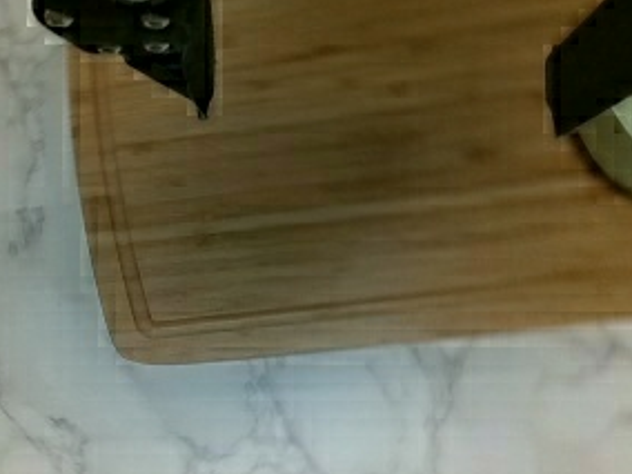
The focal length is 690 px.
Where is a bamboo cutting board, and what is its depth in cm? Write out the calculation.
Position in the image: (381, 214)
Opposite edges: (81, 190), (572, 140)
Size in the image = √((572 - 81)² + (190 - 140)²) = 494 px
True size ≈ 27.7 cm
Depth = focal length · true size / size in the image = 690 · 27.7 / 494 = 38.7 cm
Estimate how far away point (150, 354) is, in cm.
37.1
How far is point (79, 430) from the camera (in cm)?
38.2
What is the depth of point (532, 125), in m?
0.386
